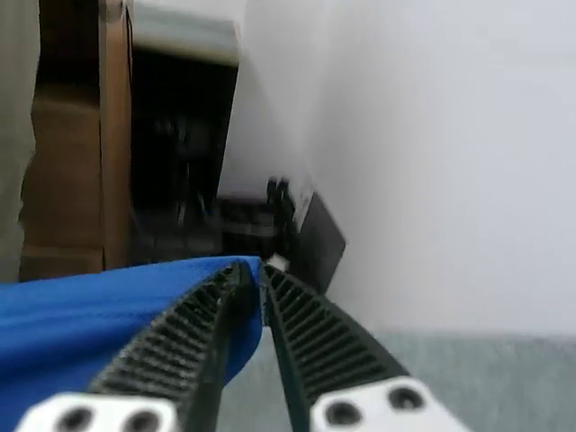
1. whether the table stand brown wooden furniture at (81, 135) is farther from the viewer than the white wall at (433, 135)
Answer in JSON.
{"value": true}
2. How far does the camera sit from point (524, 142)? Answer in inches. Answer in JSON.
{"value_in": 17.9}
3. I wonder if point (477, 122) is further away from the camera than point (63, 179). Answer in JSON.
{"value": false}
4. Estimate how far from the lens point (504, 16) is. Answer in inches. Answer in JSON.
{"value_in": 18.7}
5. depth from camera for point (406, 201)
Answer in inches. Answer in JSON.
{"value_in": 26.1}
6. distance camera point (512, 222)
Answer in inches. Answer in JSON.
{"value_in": 18.5}
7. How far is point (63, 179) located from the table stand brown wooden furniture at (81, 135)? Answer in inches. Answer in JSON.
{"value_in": 4.1}
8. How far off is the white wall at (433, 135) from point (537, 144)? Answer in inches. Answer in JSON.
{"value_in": 6.9}
